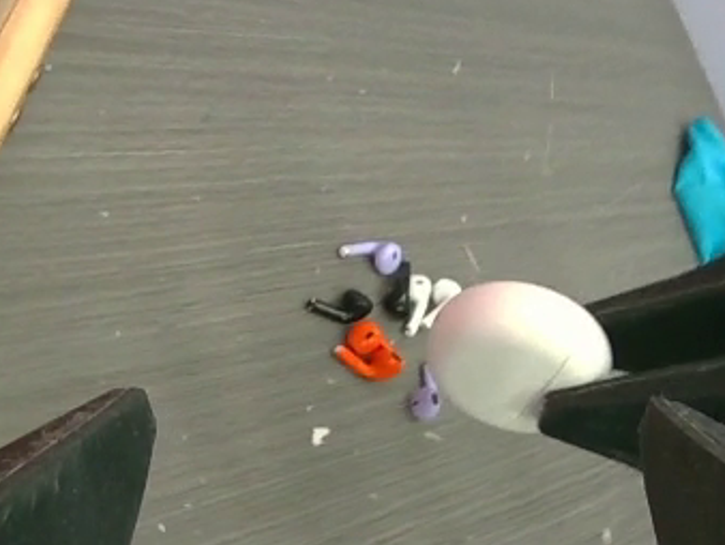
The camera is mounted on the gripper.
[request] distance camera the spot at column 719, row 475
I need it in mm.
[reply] Looks like 110 mm.
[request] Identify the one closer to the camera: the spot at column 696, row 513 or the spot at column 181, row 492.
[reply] The spot at column 696, row 513, by the look of it.
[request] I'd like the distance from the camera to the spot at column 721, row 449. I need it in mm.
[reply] I'd say 112 mm.
